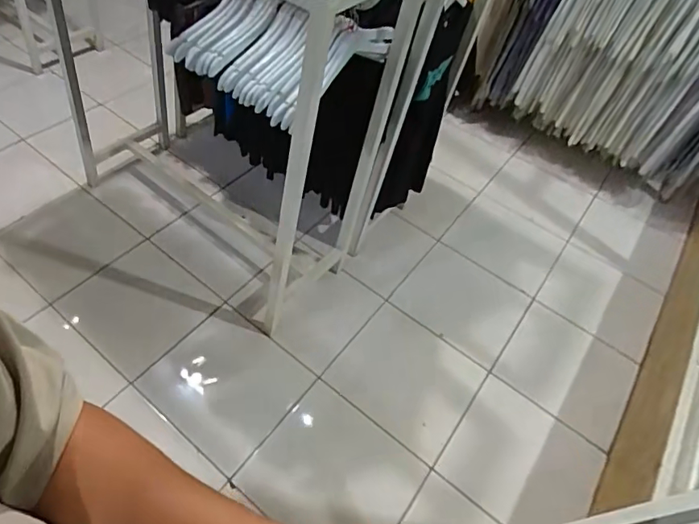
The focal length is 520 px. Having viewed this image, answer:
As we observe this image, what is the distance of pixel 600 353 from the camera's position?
6.104ft

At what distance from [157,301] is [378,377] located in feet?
2.48

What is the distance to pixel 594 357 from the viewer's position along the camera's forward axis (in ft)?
6.06

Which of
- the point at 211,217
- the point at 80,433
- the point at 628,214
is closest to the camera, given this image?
the point at 80,433

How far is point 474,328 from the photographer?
6.103ft

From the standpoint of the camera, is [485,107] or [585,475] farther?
[485,107]

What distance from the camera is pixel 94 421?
0.38 m

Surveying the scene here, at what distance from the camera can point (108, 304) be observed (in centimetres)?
163.8

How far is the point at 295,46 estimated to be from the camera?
1129 mm

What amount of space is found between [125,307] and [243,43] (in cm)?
97.9

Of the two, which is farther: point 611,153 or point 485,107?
point 485,107

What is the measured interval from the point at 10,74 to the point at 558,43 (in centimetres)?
242.7

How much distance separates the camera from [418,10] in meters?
1.24

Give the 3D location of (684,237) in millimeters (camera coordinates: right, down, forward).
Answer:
(1367, -114, 2363)

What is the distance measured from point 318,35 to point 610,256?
1.76 meters

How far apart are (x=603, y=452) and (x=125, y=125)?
2094 millimetres

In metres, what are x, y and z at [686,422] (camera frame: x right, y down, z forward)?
(0.826, 0.393, 1.459)

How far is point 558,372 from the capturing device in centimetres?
181.0

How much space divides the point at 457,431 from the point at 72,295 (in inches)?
50.90

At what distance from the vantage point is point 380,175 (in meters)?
1.65

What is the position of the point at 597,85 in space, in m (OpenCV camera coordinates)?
(1.003, -0.732, 2.241)

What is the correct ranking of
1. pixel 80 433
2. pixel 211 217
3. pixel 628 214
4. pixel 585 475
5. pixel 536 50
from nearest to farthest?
pixel 80 433, pixel 585 475, pixel 211 217, pixel 536 50, pixel 628 214

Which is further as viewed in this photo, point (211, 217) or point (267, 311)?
point (211, 217)
